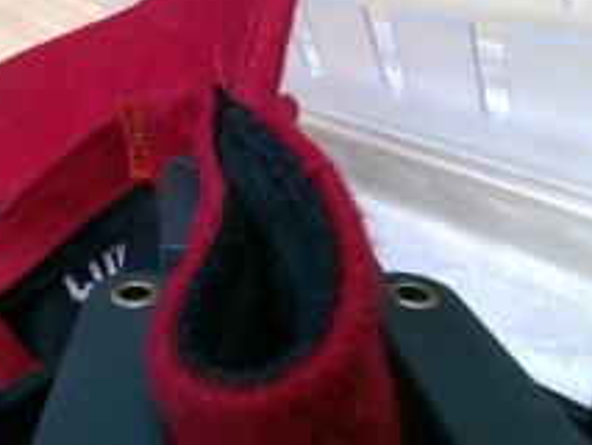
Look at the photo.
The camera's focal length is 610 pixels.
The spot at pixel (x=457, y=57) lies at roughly 21.1 centimetres from the camera.
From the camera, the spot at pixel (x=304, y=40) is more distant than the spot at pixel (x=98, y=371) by 18.4 centimetres.
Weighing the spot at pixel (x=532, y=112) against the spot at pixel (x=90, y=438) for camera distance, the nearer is the spot at pixel (x=90, y=438).
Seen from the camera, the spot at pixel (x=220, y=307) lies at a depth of 7.5 centimetres.
